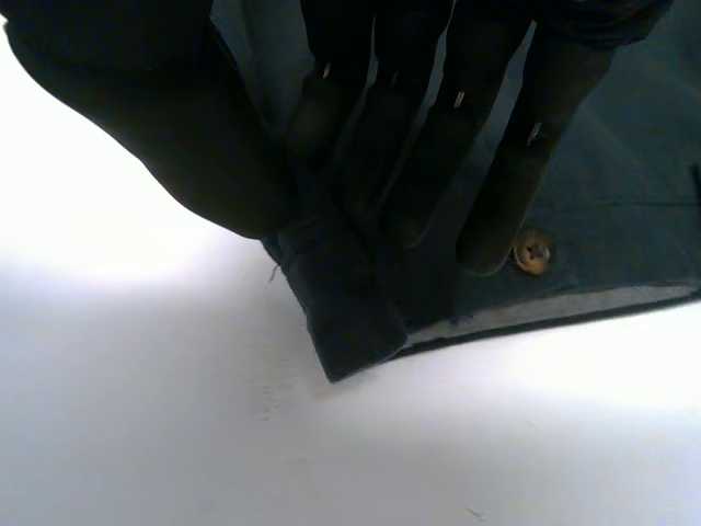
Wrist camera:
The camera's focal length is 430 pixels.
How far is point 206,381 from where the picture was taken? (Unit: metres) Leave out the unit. 0.183
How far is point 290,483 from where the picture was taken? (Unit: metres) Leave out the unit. 0.173
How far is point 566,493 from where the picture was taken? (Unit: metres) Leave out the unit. 0.178
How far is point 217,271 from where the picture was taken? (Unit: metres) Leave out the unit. 0.195
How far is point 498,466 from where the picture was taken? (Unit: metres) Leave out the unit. 0.180
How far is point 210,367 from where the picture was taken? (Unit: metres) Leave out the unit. 0.184
